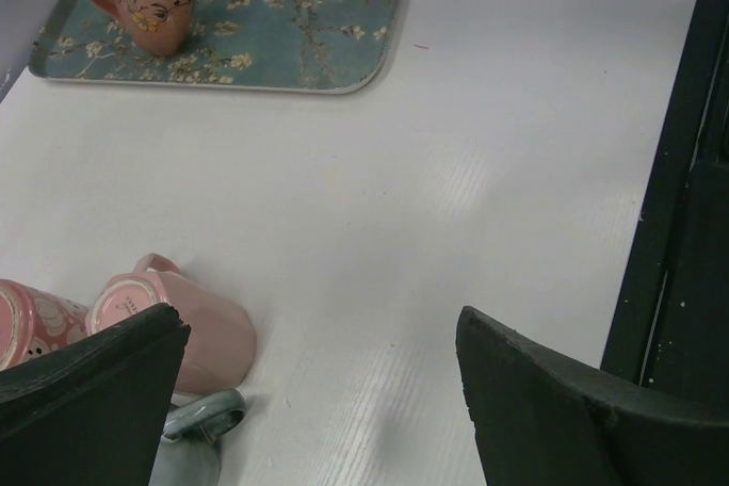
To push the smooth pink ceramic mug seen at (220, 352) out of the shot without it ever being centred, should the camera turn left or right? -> right
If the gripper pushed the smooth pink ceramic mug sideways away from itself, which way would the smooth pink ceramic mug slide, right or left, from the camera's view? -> left
